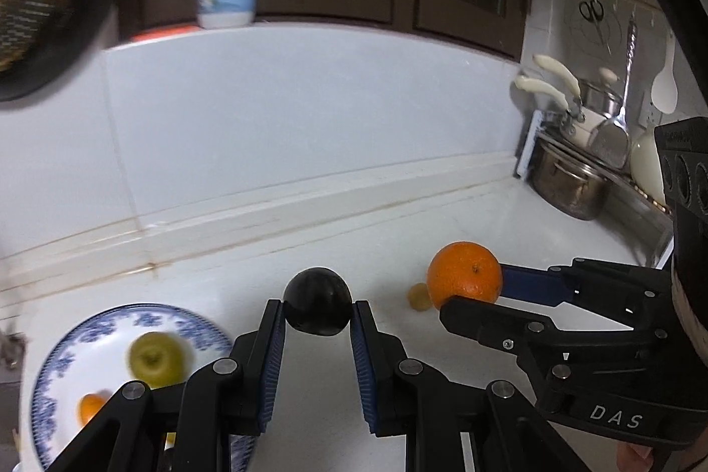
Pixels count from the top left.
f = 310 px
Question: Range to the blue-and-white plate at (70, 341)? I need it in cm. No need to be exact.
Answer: 22 centimetres

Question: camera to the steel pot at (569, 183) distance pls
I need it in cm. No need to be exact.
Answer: 46 centimetres

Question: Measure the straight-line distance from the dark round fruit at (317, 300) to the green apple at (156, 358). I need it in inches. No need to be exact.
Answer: 6 inches

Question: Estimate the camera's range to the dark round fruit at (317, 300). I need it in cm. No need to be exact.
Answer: 12 centimetres

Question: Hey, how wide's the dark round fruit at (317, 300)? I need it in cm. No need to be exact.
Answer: 3 centimetres

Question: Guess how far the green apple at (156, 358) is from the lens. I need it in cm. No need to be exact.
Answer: 20 centimetres

